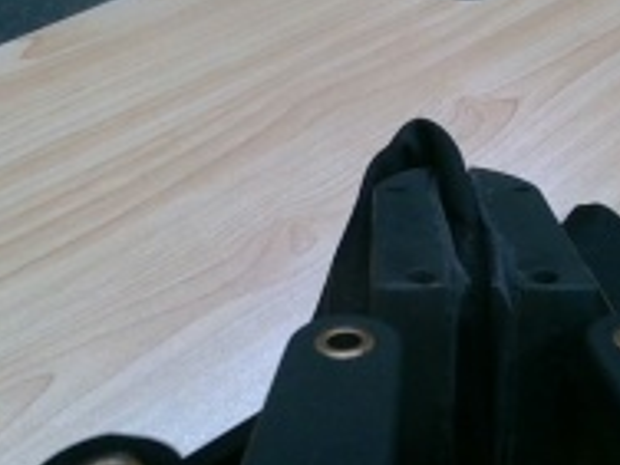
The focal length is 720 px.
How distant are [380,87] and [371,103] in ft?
0.037

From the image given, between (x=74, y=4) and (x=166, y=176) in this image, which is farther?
(x=74, y=4)

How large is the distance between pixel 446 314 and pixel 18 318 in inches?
9.36

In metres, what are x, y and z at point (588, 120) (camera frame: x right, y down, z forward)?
(0.130, -0.052, 0.321)

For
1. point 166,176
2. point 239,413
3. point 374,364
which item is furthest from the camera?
point 166,176

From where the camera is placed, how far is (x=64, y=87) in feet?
1.120

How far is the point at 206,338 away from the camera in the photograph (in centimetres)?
27.3

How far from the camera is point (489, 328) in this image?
8.4 cm

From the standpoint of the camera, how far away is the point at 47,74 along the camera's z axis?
347mm

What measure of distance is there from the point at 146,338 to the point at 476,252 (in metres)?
0.202

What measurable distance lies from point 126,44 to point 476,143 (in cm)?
17.7

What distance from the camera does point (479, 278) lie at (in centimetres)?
8.9

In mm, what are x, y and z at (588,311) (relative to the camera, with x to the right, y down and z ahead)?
(30, 9, 76)

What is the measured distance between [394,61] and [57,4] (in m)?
1.104

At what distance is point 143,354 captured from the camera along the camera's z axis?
0.271 meters

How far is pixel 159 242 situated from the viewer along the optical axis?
296 mm

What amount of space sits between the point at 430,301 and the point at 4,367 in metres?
0.231

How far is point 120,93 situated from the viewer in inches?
13.34

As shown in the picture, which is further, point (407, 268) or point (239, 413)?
point (239, 413)

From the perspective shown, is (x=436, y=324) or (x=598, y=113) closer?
(x=436, y=324)

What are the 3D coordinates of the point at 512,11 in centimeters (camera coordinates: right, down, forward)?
(10.6, -11.6, 36.0)

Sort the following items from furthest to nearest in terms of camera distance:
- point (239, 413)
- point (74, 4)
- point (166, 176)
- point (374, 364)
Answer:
point (74, 4)
point (166, 176)
point (239, 413)
point (374, 364)

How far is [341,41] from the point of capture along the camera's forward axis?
0.353 meters
